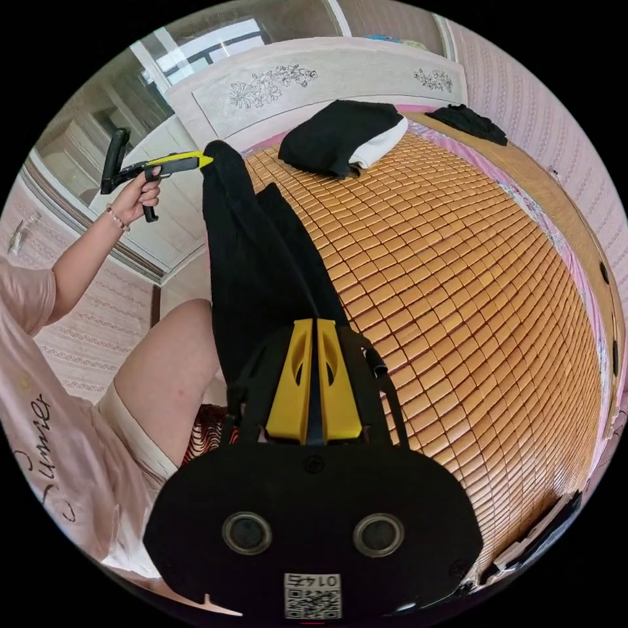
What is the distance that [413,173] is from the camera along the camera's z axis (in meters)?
0.340

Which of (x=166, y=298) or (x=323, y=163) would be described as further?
(x=166, y=298)

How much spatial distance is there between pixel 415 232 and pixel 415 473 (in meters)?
0.361

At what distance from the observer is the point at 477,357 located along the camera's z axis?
0.684 ft

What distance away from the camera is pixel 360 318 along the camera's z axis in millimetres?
261

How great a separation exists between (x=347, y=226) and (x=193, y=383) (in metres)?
0.417

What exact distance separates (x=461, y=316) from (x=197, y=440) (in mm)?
534

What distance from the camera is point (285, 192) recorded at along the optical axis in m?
0.392

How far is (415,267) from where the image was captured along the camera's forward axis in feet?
0.886

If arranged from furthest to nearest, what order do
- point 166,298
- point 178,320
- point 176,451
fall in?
point 166,298
point 178,320
point 176,451

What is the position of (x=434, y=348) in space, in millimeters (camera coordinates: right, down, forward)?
(169, 39, 228)

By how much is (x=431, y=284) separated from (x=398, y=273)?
5.8 centimetres

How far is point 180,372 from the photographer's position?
0.911ft

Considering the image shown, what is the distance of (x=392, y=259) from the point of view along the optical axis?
28.2 cm

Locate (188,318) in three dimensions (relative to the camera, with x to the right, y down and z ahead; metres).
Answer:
(-0.258, -0.005, 0.319)

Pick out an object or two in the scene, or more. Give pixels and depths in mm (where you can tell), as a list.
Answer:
- pants (255, 262)
- bamboo mat (458, 262): 256 mm

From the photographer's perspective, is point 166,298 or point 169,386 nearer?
point 169,386

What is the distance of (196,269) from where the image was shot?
1195 mm
